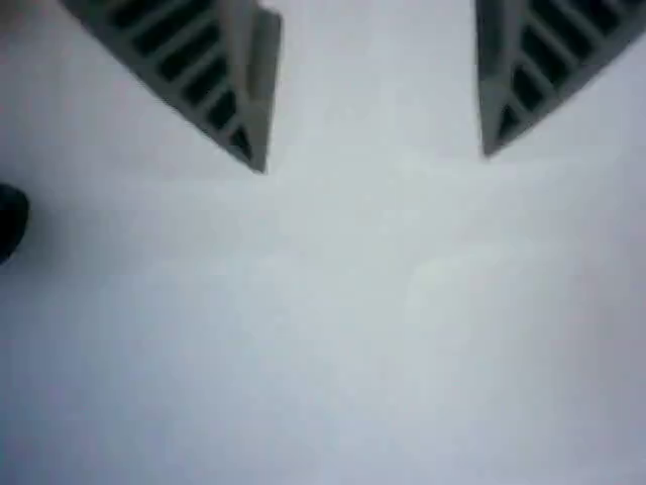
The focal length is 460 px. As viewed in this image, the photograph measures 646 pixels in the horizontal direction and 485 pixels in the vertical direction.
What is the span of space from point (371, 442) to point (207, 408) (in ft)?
0.256

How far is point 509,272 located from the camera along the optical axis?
210mm

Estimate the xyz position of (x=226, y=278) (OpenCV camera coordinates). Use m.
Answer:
(-0.038, 0.019, 0.206)

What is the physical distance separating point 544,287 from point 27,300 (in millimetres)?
232

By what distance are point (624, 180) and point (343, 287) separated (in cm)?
13.5

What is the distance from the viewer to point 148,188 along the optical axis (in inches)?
7.91

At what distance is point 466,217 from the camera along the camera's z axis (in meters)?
0.207

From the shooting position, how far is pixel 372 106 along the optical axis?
0.659ft

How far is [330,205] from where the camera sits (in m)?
0.204

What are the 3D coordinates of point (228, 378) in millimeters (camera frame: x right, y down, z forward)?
(-38, 65, 210)

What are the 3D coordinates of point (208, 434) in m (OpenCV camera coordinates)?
(-0.048, 0.091, 0.213)

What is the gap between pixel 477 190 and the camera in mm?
206

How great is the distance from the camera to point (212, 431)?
0.213 m

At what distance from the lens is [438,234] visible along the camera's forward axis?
0.207 meters

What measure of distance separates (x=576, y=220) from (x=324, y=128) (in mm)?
121

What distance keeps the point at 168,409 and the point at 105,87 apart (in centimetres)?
14.5

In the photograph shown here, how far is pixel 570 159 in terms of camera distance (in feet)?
0.676

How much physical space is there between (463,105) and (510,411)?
0.143 meters
